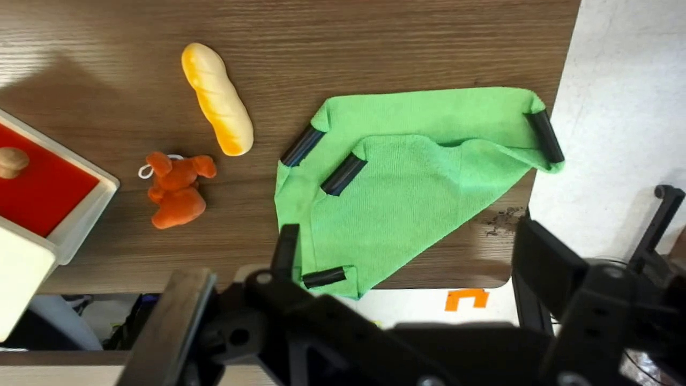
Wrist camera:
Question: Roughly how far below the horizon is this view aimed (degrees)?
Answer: 56 deg

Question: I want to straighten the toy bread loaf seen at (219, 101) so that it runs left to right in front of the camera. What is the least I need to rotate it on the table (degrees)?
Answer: 75 deg

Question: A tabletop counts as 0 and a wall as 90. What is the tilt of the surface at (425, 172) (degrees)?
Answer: 1 deg

